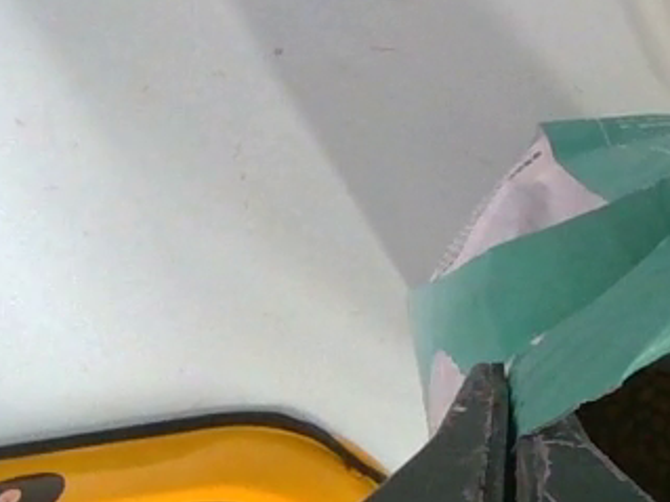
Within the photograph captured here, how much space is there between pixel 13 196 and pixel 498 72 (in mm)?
270

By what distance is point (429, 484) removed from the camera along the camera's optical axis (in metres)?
0.093

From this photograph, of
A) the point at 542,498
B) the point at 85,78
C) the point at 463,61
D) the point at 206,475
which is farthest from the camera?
the point at 85,78

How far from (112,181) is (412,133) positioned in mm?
164

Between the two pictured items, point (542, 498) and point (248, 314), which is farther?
point (248, 314)

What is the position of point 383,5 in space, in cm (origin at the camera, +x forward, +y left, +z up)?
(50.7, -2.8, 13.6)

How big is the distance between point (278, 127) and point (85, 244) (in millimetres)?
120

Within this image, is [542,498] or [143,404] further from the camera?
[143,404]

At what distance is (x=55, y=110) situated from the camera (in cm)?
53.3

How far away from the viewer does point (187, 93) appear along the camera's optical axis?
52.1 cm

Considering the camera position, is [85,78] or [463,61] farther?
[85,78]

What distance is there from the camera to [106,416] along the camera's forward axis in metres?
0.507

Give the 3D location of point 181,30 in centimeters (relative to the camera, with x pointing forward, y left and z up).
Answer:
(52.6, 8.1, 12.1)

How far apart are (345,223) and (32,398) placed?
0.188 metres

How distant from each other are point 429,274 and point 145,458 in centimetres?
17.0

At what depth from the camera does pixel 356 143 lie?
0.500 m

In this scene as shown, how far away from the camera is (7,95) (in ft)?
1.769

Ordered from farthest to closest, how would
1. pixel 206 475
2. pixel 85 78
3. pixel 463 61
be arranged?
pixel 85 78, pixel 463 61, pixel 206 475

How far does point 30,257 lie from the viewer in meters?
0.526

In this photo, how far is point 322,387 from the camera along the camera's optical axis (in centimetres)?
48.8

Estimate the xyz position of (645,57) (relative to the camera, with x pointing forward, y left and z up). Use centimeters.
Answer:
(47.6, -17.0, 10.7)

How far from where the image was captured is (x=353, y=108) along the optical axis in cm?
50.3

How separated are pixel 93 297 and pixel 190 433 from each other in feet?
0.298
